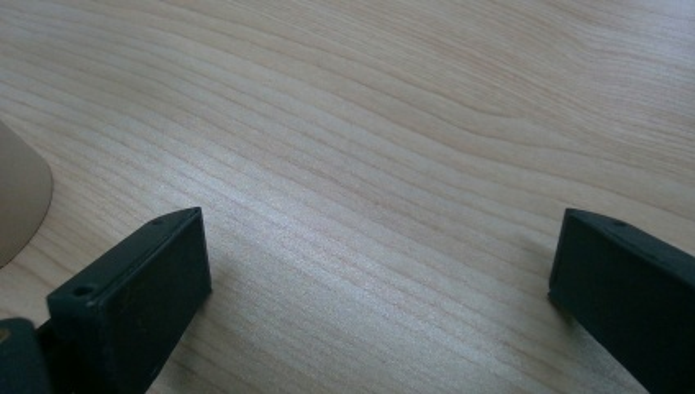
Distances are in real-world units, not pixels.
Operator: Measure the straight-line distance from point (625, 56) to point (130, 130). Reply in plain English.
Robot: It comes to 7.1 in.
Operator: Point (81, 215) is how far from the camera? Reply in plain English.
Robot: 4.1 in.
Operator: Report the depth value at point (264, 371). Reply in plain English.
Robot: 3.4 in or so.
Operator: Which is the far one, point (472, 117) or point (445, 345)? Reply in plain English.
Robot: Farther: point (472, 117)
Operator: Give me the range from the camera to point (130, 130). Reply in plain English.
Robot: It's 4.7 in away.
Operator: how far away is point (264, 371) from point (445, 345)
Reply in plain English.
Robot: It's about 1.8 in.
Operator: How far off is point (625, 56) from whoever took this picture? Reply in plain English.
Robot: Approximately 5.2 in.
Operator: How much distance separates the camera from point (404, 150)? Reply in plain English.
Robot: Looks like 4.5 in.
